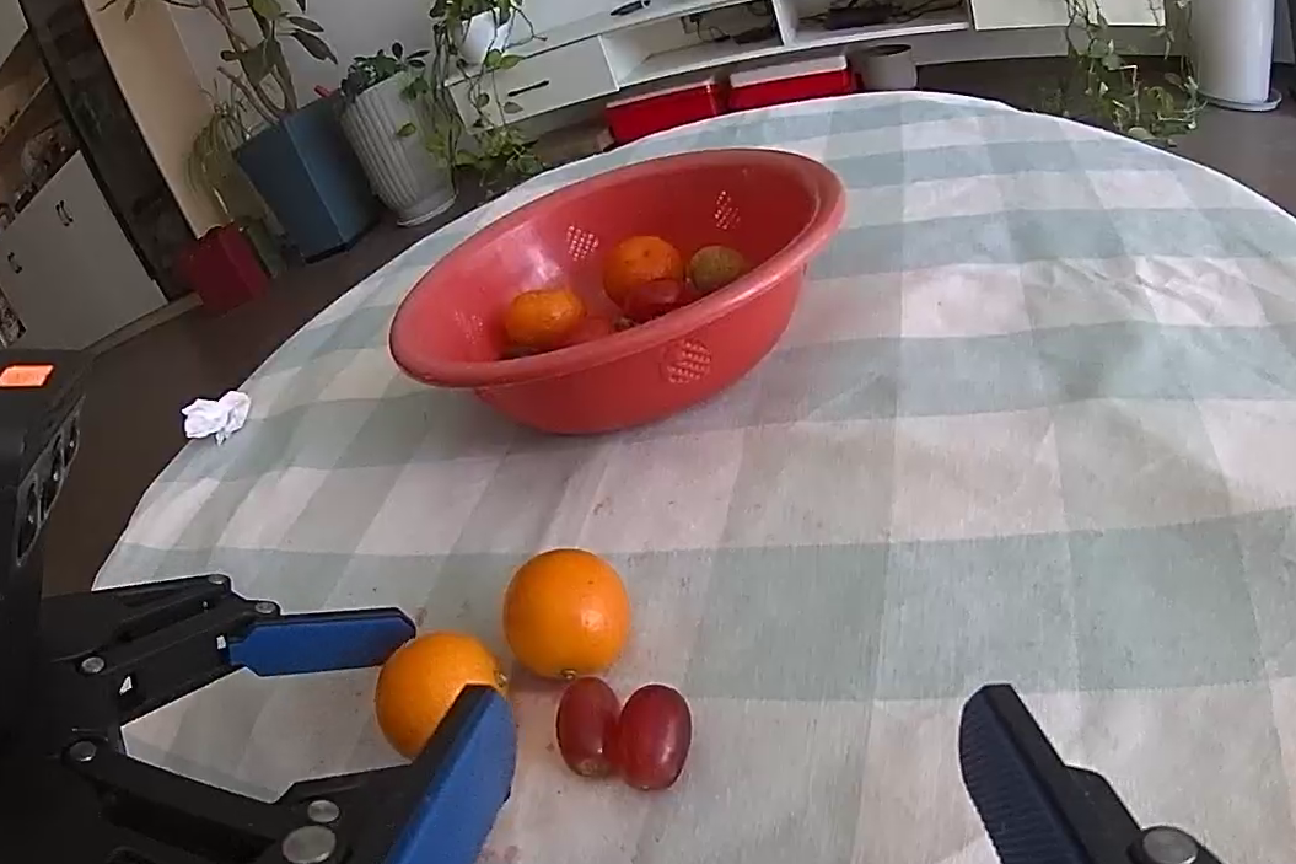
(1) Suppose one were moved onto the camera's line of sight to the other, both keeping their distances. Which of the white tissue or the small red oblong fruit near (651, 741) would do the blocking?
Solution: the small red oblong fruit
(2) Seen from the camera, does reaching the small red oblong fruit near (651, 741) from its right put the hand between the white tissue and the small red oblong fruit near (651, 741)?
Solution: no
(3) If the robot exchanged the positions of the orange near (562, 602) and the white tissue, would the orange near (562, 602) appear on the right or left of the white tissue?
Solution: left
